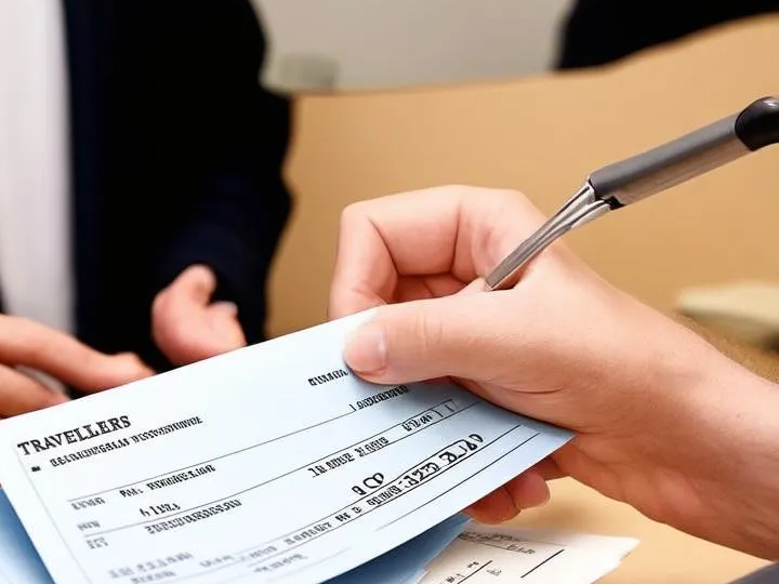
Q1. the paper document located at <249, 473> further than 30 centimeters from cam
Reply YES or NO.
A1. YES.

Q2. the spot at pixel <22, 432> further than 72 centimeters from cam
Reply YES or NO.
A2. NO.

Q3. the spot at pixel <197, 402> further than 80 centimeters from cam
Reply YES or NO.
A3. NO.

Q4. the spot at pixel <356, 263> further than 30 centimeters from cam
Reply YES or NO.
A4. YES.

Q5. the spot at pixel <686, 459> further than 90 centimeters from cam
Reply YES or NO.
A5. NO.

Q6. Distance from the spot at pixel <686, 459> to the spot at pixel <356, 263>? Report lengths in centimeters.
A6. Approximately 12.2 centimeters.

